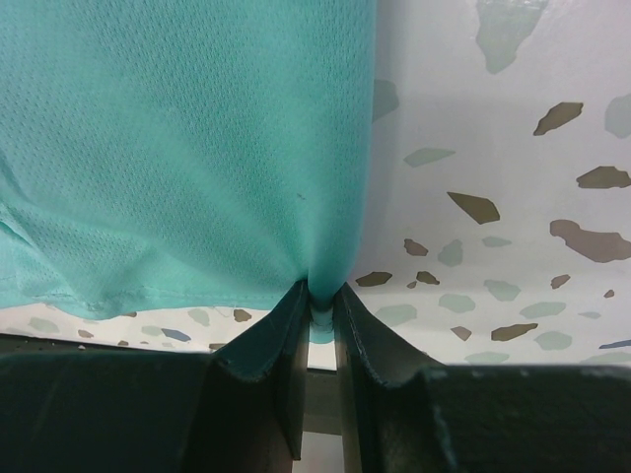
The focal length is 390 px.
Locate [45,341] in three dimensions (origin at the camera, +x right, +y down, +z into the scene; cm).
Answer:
(-16.8, 6.0, 23.1)

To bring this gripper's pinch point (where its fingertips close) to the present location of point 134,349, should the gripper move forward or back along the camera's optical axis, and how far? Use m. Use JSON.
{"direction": "forward", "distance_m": 0.075}

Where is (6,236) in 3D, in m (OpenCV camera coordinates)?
(-0.109, -0.002, 0.132)

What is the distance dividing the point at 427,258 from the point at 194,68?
0.294ft

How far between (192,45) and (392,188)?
0.197ft

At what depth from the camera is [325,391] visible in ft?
0.773

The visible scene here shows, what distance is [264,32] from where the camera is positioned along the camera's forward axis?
0.075 m

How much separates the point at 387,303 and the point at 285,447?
89mm

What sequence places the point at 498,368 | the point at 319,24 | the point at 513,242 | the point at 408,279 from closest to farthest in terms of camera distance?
the point at 498,368, the point at 319,24, the point at 513,242, the point at 408,279

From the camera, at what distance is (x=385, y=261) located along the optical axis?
0.134 meters

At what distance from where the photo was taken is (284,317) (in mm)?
103

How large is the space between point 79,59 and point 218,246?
6.1cm

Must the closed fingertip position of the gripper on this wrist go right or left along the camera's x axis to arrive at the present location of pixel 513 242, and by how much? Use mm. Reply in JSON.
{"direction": "right", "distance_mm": 60}

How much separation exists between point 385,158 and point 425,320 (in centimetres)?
8.7

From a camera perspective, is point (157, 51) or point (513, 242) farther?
point (513, 242)

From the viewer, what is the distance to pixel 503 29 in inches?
2.89

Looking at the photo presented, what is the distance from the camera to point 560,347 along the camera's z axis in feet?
0.553

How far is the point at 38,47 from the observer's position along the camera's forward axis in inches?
3.16

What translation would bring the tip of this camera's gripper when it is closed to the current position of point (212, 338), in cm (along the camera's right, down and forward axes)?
(-5.6, 3.2, 5.1)

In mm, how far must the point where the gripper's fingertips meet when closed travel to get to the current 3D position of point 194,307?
63

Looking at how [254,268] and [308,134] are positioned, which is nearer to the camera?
[308,134]

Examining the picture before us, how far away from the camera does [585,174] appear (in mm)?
97

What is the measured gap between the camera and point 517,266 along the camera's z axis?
12.9 cm

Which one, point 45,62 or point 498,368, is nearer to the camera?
point 498,368

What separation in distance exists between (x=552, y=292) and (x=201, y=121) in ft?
0.422

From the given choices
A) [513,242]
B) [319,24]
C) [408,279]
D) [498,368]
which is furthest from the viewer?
[408,279]

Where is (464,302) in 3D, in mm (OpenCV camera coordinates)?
(54, 23, 148)
